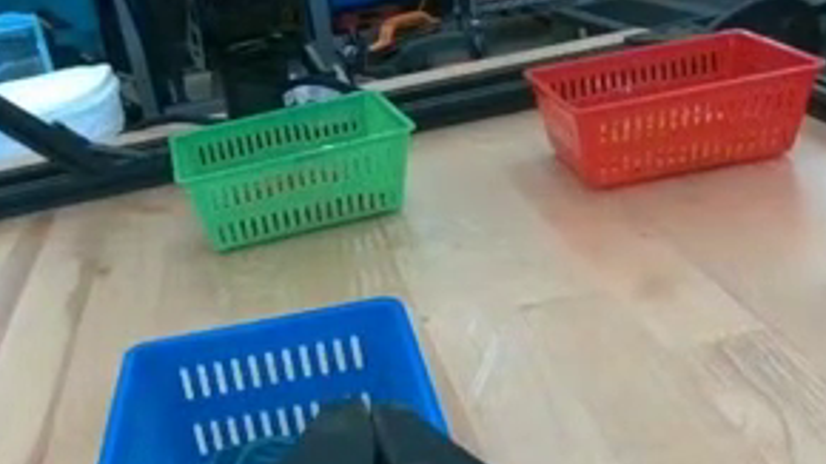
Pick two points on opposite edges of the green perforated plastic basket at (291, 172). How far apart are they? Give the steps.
Actual size ≈ 14.1 cm
Edges: (188, 195), (409, 143)
Size in pixels = √((409 - 188)² + (195 - 143)²) = 227 px
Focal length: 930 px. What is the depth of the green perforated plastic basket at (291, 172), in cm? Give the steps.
Distance from the camera = focal length · actual size / size in pixels = 930 · 14.1 / 227 = 57.8 cm
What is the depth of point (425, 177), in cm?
64.5
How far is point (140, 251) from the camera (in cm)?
62.4
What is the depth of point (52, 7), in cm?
256.0
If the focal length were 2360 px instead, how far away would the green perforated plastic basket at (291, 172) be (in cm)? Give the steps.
Distance from the camera = focal length · actual size / size in pixels = 2360 · 14.1 / 227 = 146.6 cm
